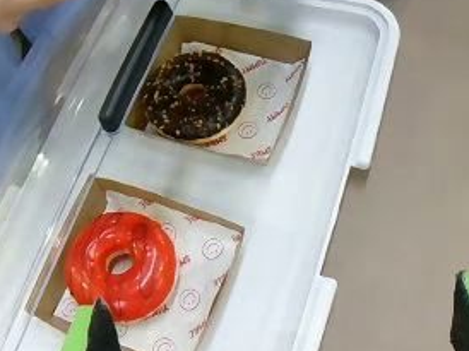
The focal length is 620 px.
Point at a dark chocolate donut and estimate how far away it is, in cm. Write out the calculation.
Position in the image: (192, 98)
Edges: (158, 131), (228, 61)
Span in pixels = √((228 − 158)² + (131 − 61)²) = 99 px
Physical span ≈ 9.3 cm
Depth = focal length × physical span / span in pixels = 620 × 9.3 / 99 = 58.2 cm
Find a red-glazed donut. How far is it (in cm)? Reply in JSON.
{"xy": [136, 291], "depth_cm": 46.0}
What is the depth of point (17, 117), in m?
0.565
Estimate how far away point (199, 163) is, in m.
0.541
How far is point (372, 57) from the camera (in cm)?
57.4
